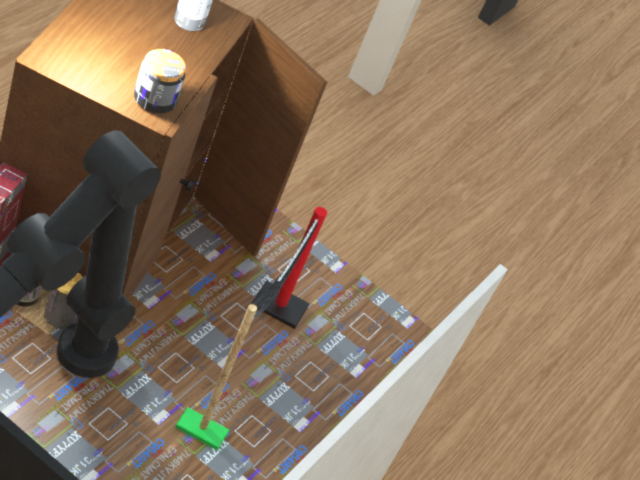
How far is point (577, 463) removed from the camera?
12.927 feet

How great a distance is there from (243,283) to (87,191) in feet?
2.579

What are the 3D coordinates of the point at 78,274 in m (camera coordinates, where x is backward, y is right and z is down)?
(-2.910, -0.497, 0.071)

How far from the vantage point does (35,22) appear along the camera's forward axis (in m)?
4.495

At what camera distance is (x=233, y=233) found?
327.5 centimetres

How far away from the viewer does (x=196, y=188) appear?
330.8 centimetres

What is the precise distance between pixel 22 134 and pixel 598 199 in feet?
8.188

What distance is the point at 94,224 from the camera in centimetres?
249.1

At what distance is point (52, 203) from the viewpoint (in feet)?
9.375

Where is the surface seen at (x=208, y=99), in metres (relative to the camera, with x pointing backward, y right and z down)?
(-2.813, -0.222, -0.280)

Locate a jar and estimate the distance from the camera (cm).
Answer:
(160, 81), 261.0 cm

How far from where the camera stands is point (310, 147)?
14.726 ft

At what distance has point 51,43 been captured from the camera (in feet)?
8.899

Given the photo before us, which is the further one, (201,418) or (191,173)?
(191,173)

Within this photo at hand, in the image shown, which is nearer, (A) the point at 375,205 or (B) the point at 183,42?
(B) the point at 183,42

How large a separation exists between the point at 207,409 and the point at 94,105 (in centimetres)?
65.0

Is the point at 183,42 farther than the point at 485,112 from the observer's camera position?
No

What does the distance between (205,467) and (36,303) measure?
51.1cm
